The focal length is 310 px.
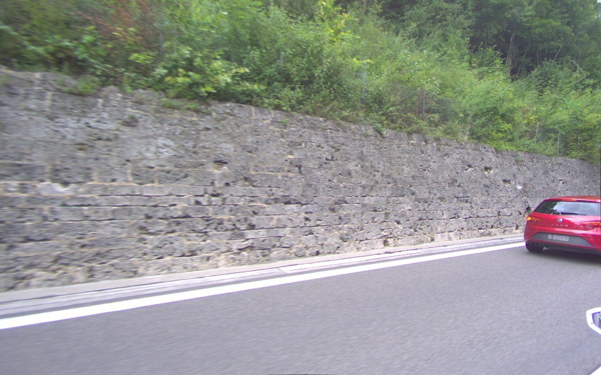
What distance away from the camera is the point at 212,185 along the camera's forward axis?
18.9 feet

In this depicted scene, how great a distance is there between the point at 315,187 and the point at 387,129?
3246 millimetres

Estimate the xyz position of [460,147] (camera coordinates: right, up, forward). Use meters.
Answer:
(5.40, 1.41, 10.56)

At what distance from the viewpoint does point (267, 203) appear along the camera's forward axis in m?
6.23

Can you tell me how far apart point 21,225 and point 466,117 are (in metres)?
12.5

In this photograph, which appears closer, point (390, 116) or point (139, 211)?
point (139, 211)

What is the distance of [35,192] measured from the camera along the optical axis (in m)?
4.43

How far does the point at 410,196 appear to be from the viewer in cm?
856

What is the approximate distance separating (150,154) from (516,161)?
13.3 m

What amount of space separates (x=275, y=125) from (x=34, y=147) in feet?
13.5

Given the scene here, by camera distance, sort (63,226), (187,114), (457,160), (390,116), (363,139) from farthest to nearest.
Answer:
1. (457,160)
2. (390,116)
3. (363,139)
4. (187,114)
5. (63,226)

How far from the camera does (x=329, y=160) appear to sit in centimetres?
736

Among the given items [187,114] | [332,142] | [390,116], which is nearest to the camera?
[187,114]

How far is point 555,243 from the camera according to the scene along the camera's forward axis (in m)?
6.05

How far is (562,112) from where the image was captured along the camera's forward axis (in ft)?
51.8

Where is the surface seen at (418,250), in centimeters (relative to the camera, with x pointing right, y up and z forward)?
(276, -140, 733)

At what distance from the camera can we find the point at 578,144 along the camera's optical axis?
16.4m

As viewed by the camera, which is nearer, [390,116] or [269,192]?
[269,192]

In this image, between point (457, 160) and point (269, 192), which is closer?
point (269, 192)

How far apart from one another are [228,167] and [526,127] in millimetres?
13542

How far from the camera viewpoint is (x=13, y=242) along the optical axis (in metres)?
4.17

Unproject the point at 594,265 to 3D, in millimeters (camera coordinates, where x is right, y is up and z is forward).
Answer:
(5609, -1396, 5921)

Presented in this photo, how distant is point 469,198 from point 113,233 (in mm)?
9840
